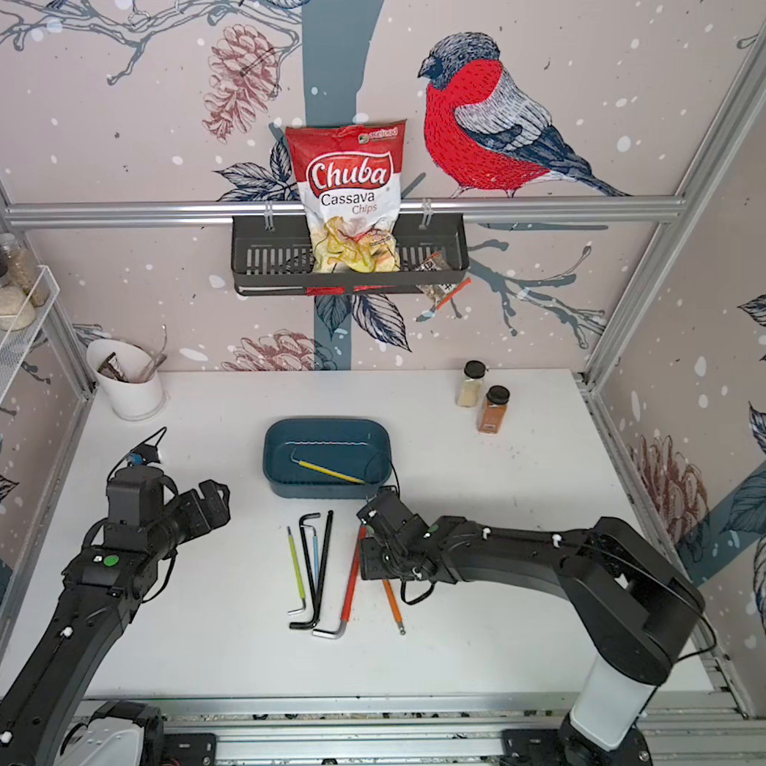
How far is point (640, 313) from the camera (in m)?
1.101
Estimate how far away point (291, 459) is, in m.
1.087
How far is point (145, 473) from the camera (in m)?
0.648
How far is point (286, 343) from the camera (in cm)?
122.1
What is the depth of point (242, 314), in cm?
115.6
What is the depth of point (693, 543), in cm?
96.4
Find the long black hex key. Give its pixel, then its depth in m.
(330, 515), 1.002 m
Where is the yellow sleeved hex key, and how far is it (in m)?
(291, 451), 1.092 m
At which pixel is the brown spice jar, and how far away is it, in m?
(491, 421), 1.101 m
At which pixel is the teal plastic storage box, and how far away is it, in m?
(314, 458), 1.112 m
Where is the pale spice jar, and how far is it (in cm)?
(470, 394), 115.9 cm
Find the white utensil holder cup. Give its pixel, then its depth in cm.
(134, 391), 112.2 cm
